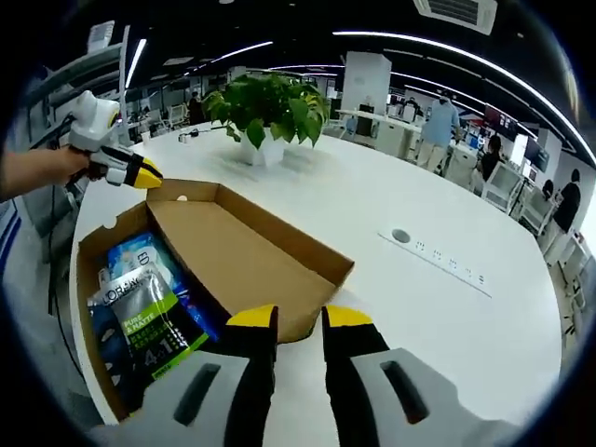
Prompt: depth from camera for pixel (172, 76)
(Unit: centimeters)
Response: 392.8 cm or so.

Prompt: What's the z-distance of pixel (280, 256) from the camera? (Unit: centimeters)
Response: Close to 27.1 cm.

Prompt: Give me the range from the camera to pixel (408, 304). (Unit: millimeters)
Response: Roughly 233 mm from the viewpoint.

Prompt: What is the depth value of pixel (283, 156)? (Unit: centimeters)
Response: About 66.7 cm from the camera.

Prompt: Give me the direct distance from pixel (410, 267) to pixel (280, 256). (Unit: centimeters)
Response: It's about 21.9 cm.

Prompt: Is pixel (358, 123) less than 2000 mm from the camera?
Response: no

